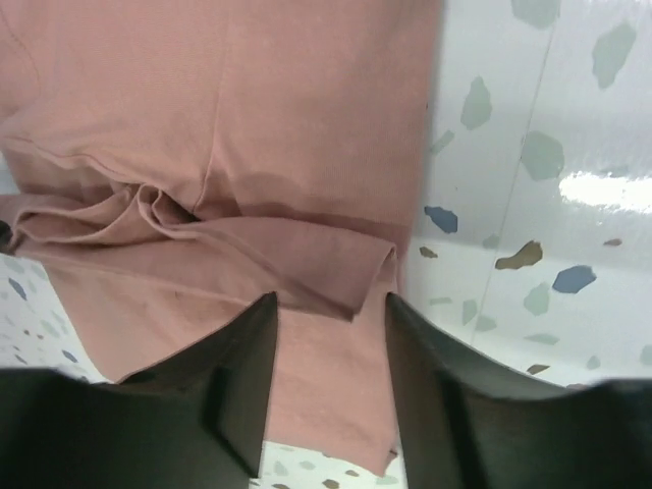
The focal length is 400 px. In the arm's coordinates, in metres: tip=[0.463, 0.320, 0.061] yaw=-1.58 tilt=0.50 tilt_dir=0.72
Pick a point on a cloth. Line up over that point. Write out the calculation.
Cloth: pixel (211, 153)
Spot straight below the gripper: (330, 299)
Error right in the image ~ -0.063 m
Error up in the image ~ 0.041 m
Image right, in the arm's axes = (cos(yaw), sin(yaw)) = (cos(-1.58), sin(-1.58)) = (-0.009, -1.000)
Image up, in the arm's axes = (-sin(yaw), cos(yaw)) = (1.000, -0.009)
Move = error right * image right + error up * image up = -0.063 * (-0.009, -1.000) + 0.041 * (1.000, -0.009) = (0.042, 0.063) m
Goal = tip + move = (0.463, 0.320) + (0.042, 0.063) = (0.505, 0.383) m
Length of the move = sqrt(0.042**2 + 0.063**2) = 0.076 m
Lined up to begin with (within 0.02 m)? 0.076 >= 0.02, so no
